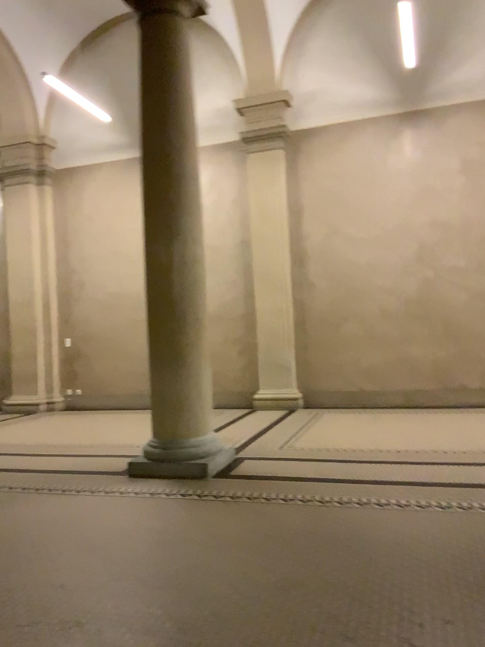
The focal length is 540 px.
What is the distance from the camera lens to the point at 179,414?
4.51 m

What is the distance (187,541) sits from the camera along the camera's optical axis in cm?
299

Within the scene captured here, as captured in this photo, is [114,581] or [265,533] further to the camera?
[265,533]

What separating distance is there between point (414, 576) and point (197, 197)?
10.9 ft

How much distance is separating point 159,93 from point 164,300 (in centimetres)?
175

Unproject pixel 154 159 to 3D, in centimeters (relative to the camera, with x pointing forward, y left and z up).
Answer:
(459, 74, 134)

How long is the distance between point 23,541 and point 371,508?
2.11m

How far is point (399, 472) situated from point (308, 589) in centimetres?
205

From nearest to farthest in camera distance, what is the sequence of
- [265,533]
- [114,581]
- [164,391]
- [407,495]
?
[114,581] → [265,533] → [407,495] → [164,391]

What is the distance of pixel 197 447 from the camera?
4492 mm

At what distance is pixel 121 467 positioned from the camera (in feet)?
15.0

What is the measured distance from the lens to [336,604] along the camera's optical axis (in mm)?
2230

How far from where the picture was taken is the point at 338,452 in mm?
4754

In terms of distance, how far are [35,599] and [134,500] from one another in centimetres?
142

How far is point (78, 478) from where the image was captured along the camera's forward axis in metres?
4.39

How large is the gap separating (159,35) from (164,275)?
2016 millimetres

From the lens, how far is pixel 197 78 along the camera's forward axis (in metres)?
4.80

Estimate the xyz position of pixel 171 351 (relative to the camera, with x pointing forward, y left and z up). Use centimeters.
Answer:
(453, 59, -29)

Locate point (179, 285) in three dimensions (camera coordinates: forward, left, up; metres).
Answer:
(4.52, 0.52, 0.26)

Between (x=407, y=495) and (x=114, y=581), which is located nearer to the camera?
(x=114, y=581)

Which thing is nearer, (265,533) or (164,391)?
(265,533)

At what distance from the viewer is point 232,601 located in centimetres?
229

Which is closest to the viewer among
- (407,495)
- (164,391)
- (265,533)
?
(265,533)
